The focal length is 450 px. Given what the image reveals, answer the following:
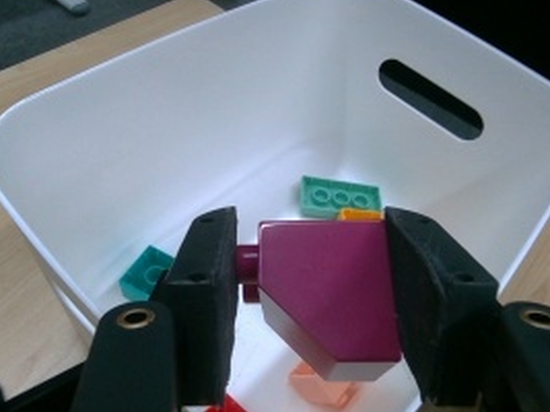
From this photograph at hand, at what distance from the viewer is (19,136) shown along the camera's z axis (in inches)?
6.90

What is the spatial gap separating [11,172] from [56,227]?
4.6cm

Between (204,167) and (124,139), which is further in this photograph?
(204,167)

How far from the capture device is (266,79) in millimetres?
303

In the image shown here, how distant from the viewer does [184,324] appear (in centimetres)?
7.3

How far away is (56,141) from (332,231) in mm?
149

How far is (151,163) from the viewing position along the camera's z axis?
0.261 m

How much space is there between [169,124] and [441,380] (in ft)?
0.701

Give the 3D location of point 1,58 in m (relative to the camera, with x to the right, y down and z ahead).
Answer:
(-0.830, -0.446, 1.343)

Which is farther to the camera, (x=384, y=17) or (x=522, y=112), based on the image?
(x=384, y=17)

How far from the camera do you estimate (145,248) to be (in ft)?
0.959

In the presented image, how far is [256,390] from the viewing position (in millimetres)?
262

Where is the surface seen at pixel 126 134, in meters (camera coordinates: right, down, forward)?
(-0.077, -0.036, 0.230)

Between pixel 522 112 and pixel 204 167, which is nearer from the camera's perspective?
pixel 522 112

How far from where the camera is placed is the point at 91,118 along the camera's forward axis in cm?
20.5

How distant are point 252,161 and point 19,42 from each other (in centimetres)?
140.0

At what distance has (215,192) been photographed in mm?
336
